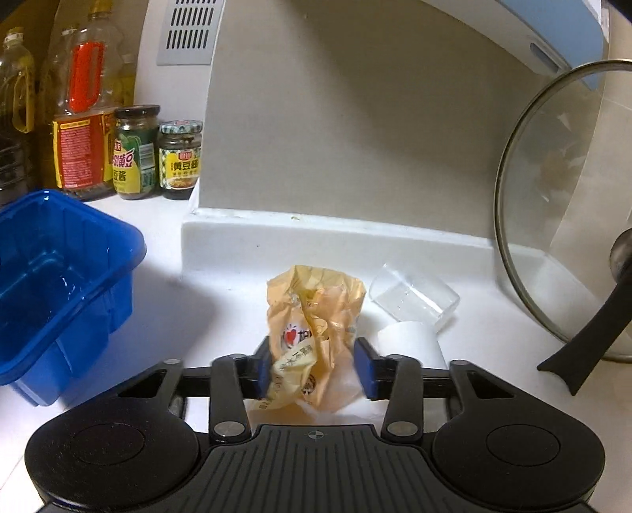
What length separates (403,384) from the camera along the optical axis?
0.251 feet

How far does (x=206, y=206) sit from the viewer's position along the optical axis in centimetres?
21.9

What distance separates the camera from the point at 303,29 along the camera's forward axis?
0.498 feet

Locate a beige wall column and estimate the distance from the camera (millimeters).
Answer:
(335,138), 207 millimeters

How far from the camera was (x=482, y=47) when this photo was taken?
0.555 feet

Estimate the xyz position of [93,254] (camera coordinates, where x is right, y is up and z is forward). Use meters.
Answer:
(-0.146, 0.012, 0.156)

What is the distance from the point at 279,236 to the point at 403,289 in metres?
0.111

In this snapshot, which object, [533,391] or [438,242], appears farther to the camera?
[438,242]

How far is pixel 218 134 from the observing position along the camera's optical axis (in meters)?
0.188

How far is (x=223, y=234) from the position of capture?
0.220 m

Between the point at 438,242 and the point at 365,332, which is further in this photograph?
the point at 438,242

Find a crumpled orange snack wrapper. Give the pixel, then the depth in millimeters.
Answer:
(316,328), 134 millimeters

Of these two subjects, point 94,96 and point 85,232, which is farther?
point 94,96

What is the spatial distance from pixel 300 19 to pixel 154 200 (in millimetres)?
296

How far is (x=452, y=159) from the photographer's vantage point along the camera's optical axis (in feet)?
0.773

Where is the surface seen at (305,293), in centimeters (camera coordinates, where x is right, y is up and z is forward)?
(-0.4, -1.0, 14.6)

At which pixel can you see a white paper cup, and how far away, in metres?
(410, 343), 0.187 metres

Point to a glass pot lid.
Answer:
(565, 236)

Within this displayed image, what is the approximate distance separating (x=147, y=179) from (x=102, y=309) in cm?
27.9

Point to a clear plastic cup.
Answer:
[414,299]

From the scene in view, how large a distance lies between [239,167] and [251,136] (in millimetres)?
25

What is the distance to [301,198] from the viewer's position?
0.231 metres
